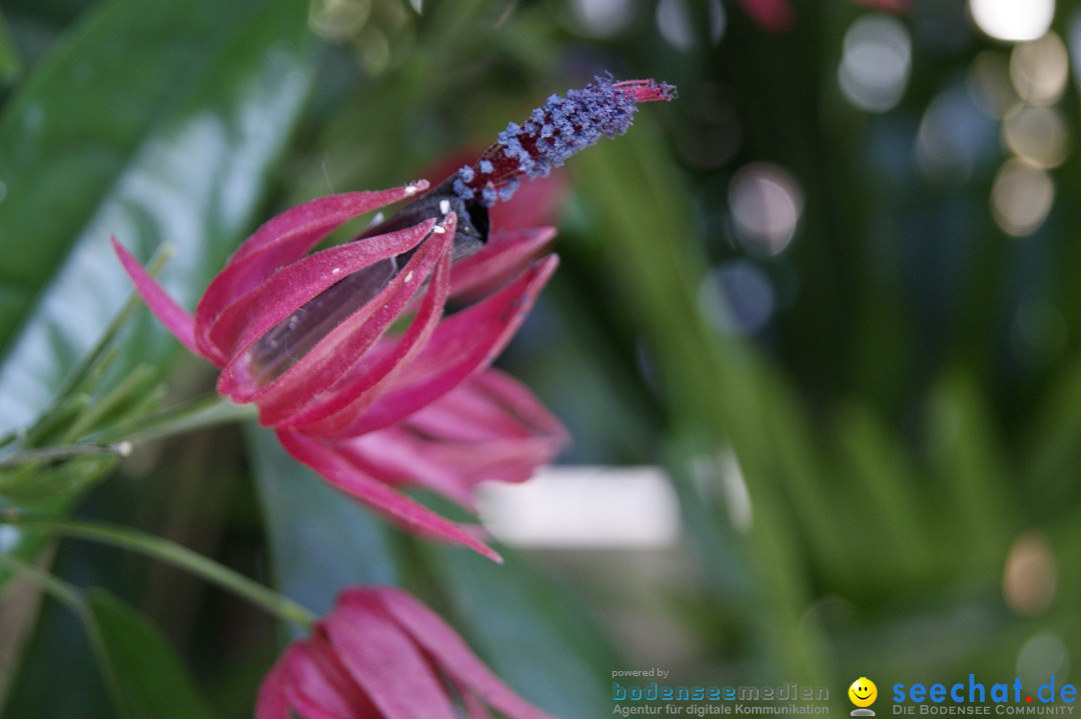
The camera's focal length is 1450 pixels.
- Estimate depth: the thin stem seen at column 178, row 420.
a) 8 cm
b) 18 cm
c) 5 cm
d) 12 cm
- b)
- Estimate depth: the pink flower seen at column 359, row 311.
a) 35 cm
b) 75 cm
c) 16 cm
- c)
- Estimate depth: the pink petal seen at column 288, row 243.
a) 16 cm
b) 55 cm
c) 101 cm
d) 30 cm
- a)
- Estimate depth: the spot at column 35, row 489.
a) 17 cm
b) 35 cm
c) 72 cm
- a)
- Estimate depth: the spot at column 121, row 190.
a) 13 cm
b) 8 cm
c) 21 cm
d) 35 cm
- c)
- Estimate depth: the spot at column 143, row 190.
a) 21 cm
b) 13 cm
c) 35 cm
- a)
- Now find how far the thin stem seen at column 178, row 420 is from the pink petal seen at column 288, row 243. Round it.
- 3 cm
